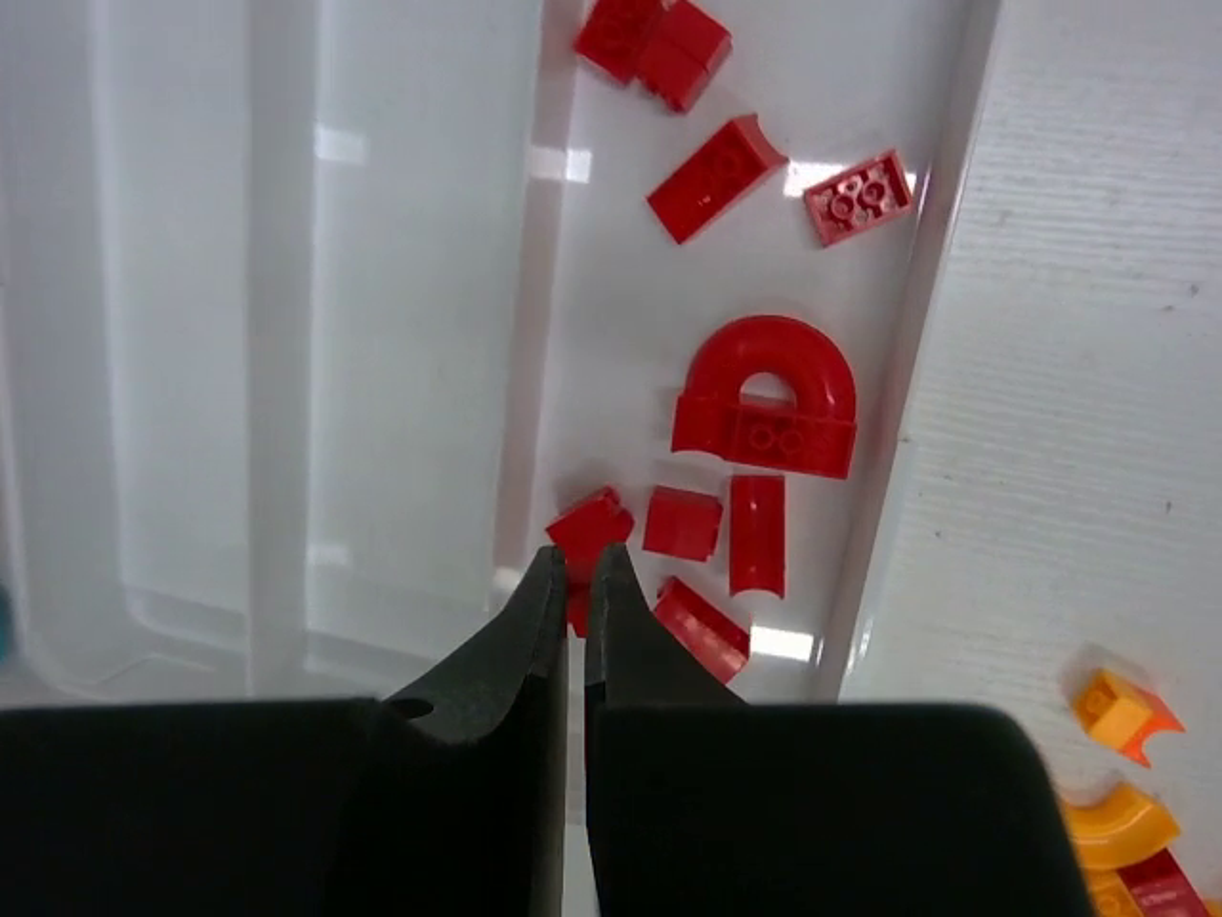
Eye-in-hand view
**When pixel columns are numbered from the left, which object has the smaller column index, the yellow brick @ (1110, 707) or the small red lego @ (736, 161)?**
the small red lego

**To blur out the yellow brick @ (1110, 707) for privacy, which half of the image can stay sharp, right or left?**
left

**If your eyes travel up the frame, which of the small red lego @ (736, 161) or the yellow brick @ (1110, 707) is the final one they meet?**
the small red lego

